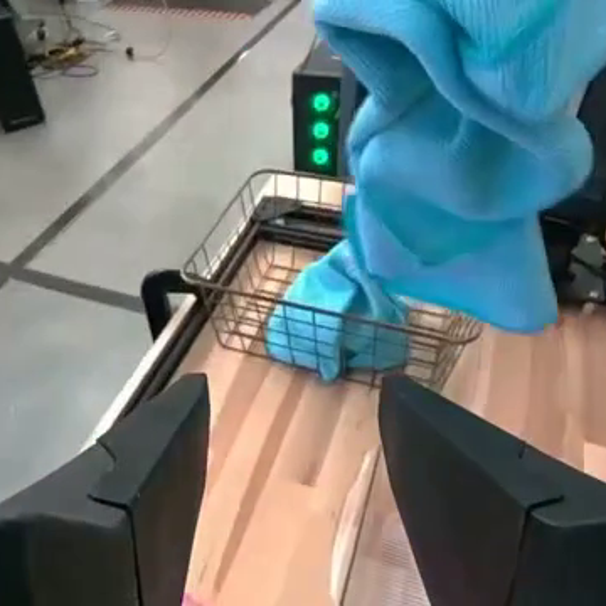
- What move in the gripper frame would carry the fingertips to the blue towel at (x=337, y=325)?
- 0.073 m right, 0.145 m down and 0.403 m forward.
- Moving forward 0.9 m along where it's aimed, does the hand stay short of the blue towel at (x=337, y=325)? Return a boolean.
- False
